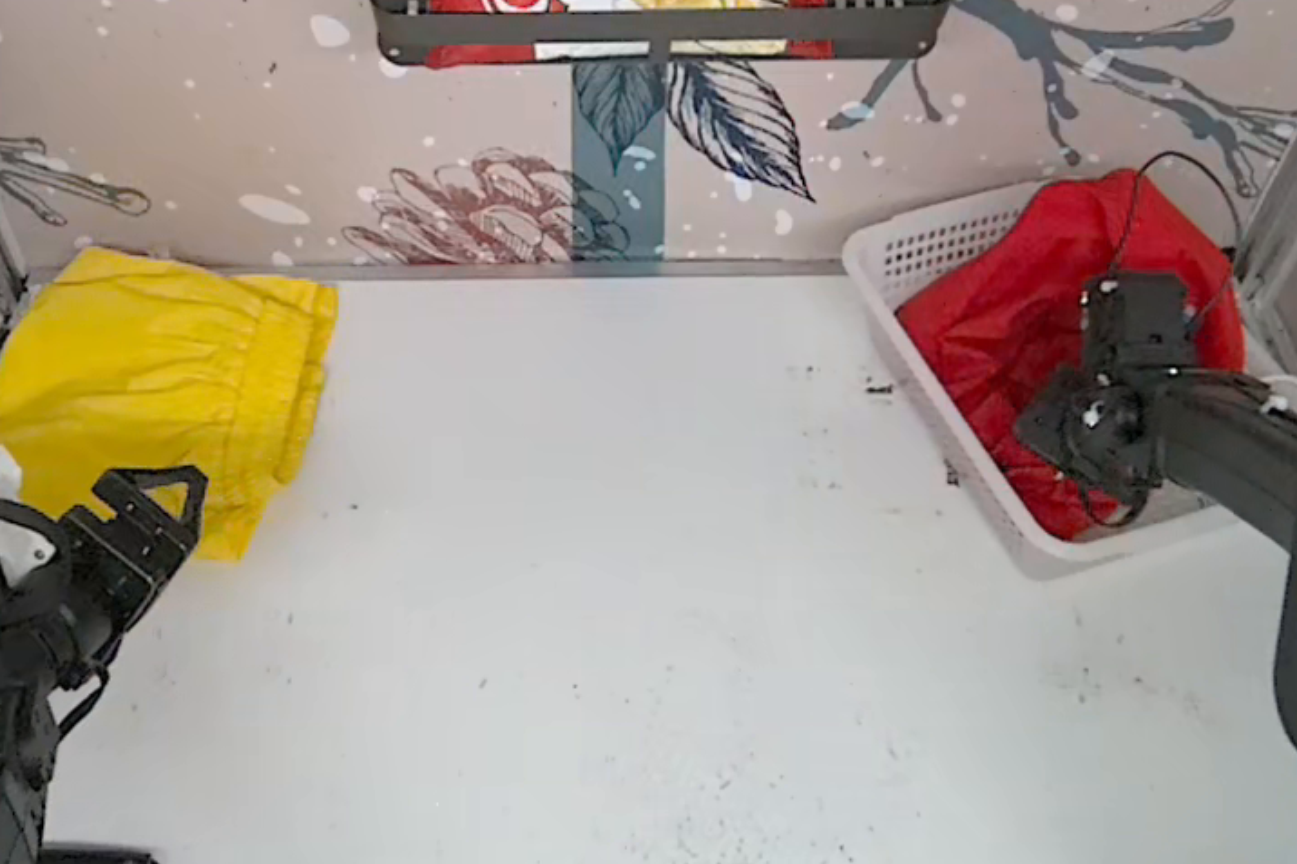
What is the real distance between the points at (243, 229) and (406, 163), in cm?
17.4
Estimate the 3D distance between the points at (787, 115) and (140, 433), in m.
0.627
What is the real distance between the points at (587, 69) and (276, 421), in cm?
40.4
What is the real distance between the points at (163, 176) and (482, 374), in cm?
35.6
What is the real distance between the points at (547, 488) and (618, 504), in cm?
5.9
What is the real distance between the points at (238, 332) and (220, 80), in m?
0.221
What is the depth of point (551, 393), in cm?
116.5
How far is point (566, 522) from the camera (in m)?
1.069
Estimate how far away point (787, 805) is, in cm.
90.8
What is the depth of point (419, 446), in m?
1.097
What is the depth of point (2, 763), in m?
0.578
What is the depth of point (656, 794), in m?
0.919
